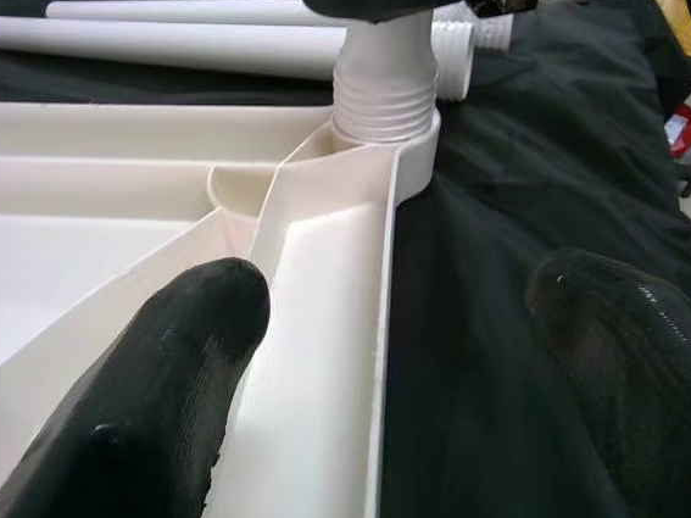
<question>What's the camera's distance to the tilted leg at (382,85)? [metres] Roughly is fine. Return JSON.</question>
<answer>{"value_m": 0.21}</answer>
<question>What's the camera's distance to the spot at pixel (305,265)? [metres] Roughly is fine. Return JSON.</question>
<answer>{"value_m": 0.20}</answer>
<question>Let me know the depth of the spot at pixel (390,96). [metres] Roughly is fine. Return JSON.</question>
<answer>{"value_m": 0.21}</answer>
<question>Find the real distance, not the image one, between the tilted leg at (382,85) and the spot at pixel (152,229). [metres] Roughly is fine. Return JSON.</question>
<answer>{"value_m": 0.12}</answer>
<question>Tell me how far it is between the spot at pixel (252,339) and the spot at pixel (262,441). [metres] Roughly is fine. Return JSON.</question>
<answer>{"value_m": 0.06}</answer>
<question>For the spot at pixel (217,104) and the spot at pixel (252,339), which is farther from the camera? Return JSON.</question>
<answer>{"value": "spot at pixel (217,104)"}</answer>
